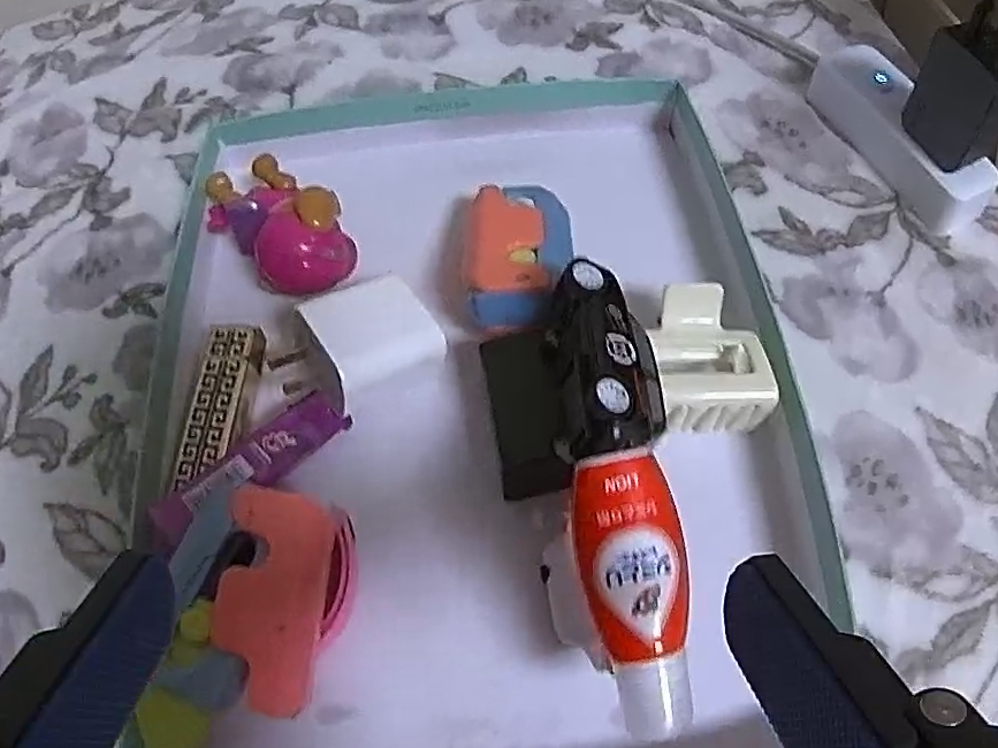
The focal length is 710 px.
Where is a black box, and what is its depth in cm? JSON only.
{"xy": [520, 425], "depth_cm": 22.6}
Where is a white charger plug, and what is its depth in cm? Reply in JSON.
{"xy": [374, 344], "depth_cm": 24.3}
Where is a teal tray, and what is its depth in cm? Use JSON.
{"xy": [771, 338], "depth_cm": 24.0}
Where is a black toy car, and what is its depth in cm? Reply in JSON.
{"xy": [604, 367], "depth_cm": 19.7}
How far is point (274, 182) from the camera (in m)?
0.299
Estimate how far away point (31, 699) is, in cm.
6.7
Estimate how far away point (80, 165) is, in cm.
36.7
